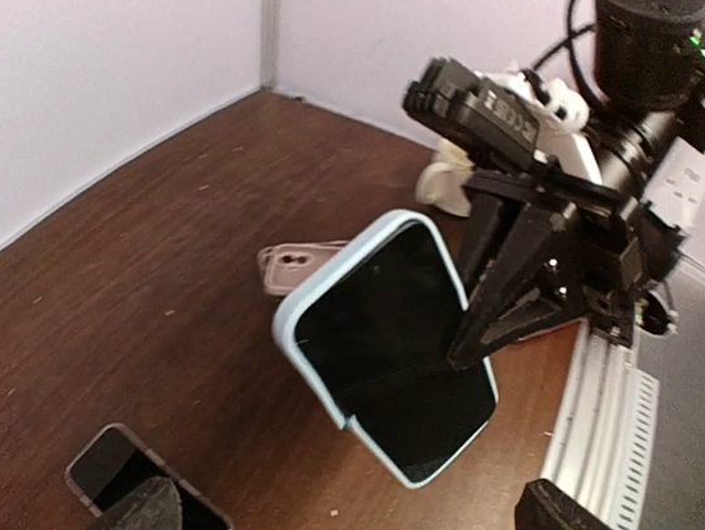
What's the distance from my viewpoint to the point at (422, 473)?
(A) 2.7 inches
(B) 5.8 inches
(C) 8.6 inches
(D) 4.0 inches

(C) 8.6 inches

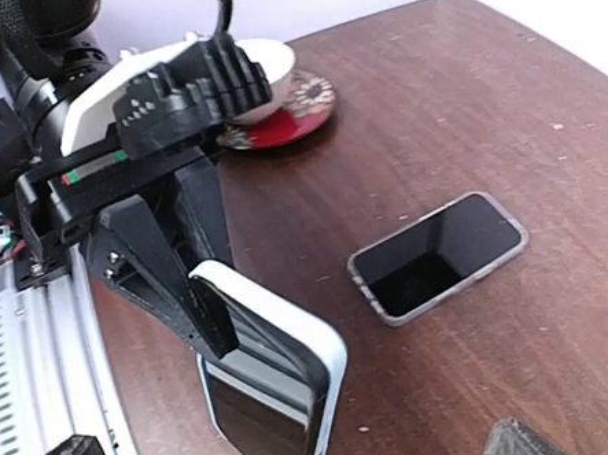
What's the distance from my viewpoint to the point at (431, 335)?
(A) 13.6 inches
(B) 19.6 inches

(A) 13.6 inches

